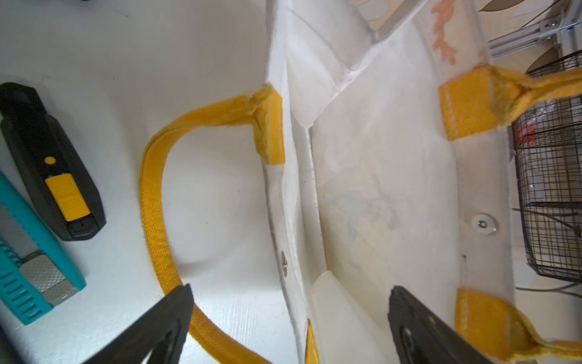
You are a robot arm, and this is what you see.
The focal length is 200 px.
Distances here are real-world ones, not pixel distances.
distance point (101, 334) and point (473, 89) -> approx. 0.321m
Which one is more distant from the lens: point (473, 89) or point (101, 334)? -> point (101, 334)
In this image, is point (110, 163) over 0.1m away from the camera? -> yes
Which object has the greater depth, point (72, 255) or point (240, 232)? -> point (240, 232)
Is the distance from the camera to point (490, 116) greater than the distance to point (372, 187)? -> no
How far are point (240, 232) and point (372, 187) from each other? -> approx. 0.171m
